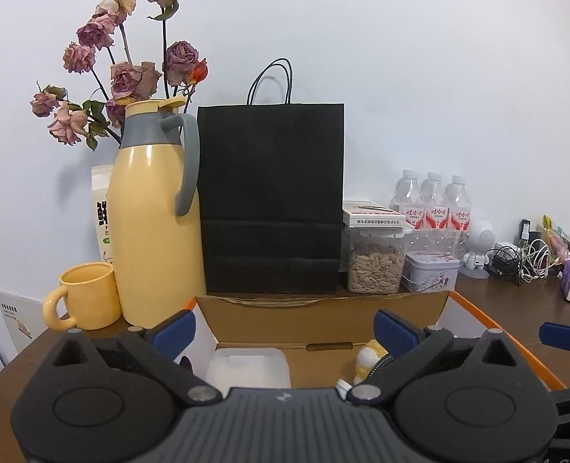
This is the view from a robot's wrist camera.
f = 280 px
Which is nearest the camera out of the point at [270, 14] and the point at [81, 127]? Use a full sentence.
Measured from the camera, the closer of the point at [270, 14] and the point at [81, 127] is the point at [81, 127].
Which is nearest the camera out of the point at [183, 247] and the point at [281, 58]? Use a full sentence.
Measured from the camera, the closer of the point at [183, 247] and the point at [281, 58] is the point at [183, 247].
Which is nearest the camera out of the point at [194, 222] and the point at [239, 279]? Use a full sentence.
Measured from the camera, the closer of the point at [194, 222] and the point at [239, 279] is the point at [194, 222].
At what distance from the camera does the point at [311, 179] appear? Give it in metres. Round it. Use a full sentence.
In this image, the depth of the point at [311, 179] is roughly 0.45 meters.
